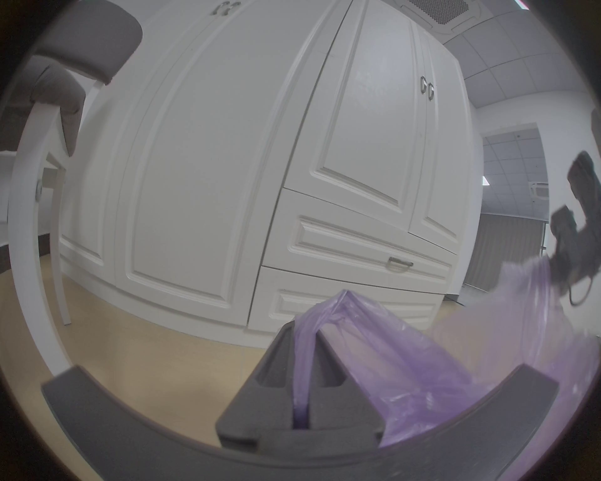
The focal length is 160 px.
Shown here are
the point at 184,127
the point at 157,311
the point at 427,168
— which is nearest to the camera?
the point at 184,127

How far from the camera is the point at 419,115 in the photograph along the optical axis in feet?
1.28

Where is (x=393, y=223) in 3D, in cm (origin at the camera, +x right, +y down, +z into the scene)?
(26.9, -5.1, 42.7)

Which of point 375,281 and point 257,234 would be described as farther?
point 375,281

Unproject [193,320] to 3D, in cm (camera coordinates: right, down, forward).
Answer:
(-28.3, 21.1, 35.7)

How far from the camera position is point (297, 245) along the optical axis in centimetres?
37.6

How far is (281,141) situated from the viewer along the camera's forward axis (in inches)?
12.90

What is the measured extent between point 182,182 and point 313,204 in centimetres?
30.0

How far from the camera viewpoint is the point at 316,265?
39.4 cm

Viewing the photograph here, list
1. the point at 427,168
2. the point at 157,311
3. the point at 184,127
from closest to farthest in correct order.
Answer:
the point at 184,127
the point at 157,311
the point at 427,168

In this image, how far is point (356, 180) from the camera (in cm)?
38.1

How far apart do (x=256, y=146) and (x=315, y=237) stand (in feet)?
0.81

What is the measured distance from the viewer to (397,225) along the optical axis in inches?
16.97

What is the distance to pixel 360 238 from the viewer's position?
1.340ft

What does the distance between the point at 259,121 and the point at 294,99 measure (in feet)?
0.34

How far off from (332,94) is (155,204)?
510 millimetres

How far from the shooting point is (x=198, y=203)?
1.027 feet

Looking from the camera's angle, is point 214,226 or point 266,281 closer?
point 214,226

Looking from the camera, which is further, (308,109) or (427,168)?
(427,168)

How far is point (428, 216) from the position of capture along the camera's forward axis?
460 mm

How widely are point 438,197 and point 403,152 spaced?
226mm

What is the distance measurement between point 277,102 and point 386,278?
0.56 m

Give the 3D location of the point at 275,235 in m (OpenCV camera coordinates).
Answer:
(-0.056, -0.012, 0.360)
